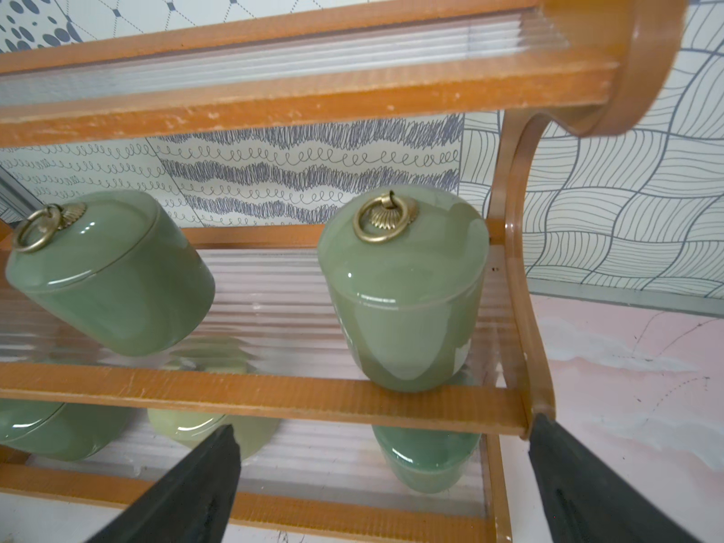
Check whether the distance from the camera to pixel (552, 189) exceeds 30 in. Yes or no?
no
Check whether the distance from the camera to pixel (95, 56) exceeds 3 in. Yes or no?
yes
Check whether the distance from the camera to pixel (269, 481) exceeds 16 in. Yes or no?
no
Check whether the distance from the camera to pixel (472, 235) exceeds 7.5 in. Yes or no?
no
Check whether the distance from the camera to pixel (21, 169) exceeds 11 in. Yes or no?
yes
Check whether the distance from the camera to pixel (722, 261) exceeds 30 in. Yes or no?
no
